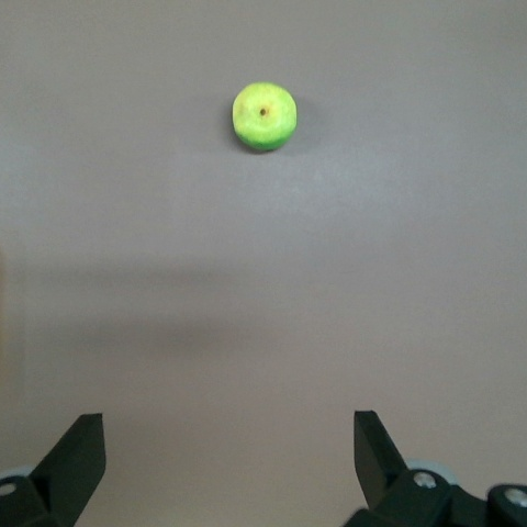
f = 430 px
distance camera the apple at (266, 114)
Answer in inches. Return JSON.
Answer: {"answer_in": 19.9}
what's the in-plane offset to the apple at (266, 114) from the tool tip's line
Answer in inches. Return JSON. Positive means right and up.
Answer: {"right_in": 1.0, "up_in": 7.8}
